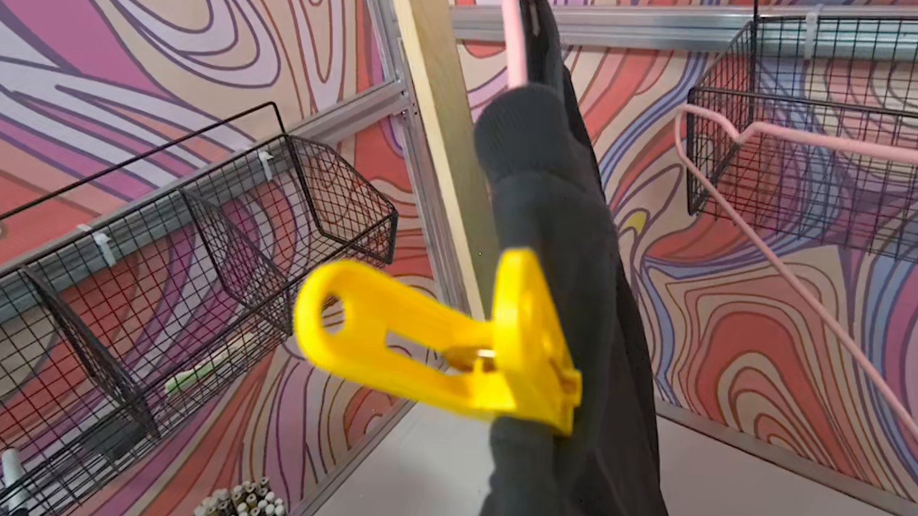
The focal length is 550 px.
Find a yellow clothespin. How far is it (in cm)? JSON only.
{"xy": [516, 377], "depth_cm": 8.2}
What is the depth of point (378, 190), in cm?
71.9
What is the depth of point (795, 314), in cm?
58.2
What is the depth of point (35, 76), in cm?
42.8
